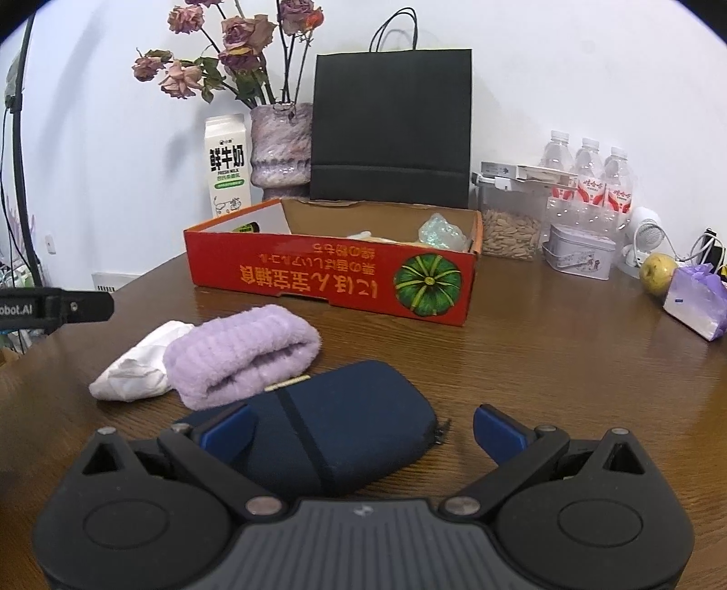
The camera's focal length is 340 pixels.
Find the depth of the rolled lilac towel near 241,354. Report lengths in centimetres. 19.5 cm
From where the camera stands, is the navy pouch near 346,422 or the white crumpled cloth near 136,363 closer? the navy pouch
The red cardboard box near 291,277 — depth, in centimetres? 32.8 cm
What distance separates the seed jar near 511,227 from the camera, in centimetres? 46.2 cm
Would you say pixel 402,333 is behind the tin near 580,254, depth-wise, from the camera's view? no
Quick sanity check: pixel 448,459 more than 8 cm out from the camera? yes
